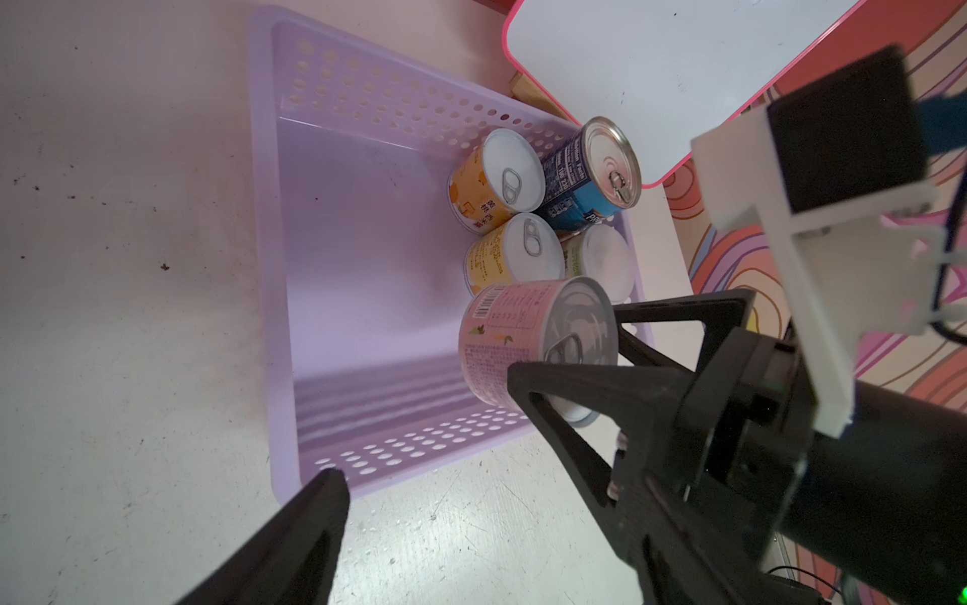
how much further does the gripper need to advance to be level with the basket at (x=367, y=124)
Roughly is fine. 0.25 m
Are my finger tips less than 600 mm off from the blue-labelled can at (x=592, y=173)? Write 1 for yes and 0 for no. 1
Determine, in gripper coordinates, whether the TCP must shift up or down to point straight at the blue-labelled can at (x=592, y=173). up
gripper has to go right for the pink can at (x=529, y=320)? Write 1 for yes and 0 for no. 1
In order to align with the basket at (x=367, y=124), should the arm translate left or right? left
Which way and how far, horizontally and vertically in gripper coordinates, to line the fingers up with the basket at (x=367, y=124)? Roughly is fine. left by 0.10 m, up by 0.08 m
